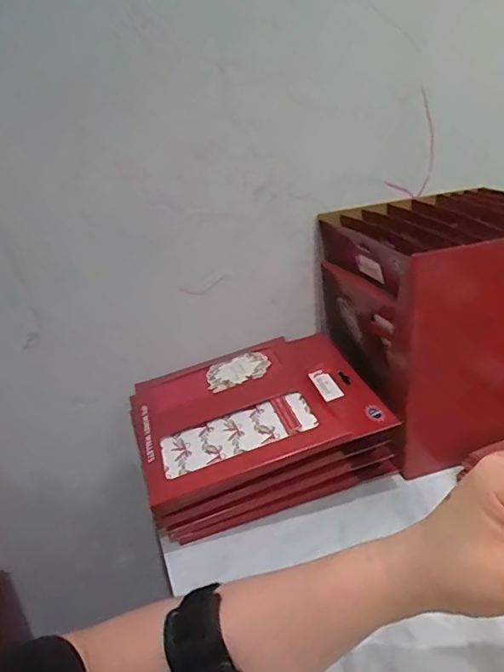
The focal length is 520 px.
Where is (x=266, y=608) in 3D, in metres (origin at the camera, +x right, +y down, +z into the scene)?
(0.009, 0.161, 0.309)

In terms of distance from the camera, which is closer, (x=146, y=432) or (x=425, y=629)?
(x=425, y=629)

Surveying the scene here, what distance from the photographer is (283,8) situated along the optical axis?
431 mm

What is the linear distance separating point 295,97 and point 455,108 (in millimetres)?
225

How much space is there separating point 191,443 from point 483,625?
0.276 m

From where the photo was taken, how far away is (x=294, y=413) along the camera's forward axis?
498mm

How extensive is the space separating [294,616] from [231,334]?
1.358 feet

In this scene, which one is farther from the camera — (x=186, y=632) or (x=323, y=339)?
(x=323, y=339)

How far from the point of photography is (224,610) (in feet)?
1.040

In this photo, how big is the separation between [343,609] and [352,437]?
19.9 cm

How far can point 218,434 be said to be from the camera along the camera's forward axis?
497mm

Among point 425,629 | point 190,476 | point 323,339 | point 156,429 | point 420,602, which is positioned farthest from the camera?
point 323,339

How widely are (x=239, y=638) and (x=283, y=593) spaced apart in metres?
0.036

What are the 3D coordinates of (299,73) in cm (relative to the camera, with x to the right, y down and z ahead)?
(4.8, -26.8, 53.3)

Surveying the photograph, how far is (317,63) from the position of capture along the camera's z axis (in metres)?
0.542

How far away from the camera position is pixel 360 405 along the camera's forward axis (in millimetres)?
512

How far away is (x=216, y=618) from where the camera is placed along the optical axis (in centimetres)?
31.1

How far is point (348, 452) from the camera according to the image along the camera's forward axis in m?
0.506

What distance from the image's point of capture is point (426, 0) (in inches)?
23.29

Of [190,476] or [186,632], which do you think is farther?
[190,476]

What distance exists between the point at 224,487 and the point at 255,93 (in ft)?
1.242

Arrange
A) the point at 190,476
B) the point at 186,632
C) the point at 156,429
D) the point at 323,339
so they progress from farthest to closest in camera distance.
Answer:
the point at 323,339
the point at 156,429
the point at 190,476
the point at 186,632

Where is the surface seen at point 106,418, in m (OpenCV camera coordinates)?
(-0.173, 0.099, 0.622)
